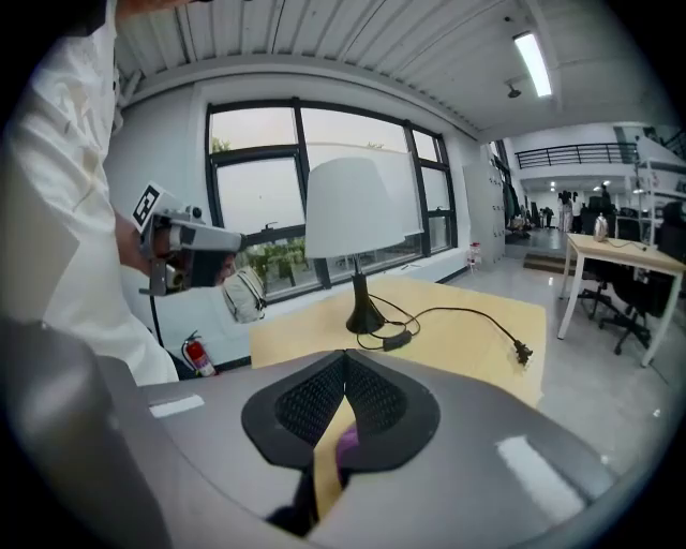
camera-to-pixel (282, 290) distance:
5.4 feet
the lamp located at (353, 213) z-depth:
0.8 feet
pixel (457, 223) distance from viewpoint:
8.4 feet
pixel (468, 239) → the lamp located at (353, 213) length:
10.1 feet
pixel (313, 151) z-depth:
4.9 feet
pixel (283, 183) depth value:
4.7 feet
